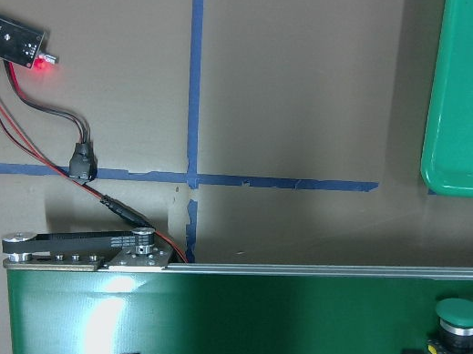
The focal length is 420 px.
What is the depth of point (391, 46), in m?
0.401
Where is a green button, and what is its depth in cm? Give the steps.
Position in the image: (460, 312)
Edges: (461, 298), (461, 327)
Apparent size = 327 - 298 = 29 px
True size: about 2.5 cm
Depth = focal length * true size / apparent size = 420 * 2.5 / 29 = 36.2 cm
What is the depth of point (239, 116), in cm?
40.8
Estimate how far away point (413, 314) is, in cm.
36.5
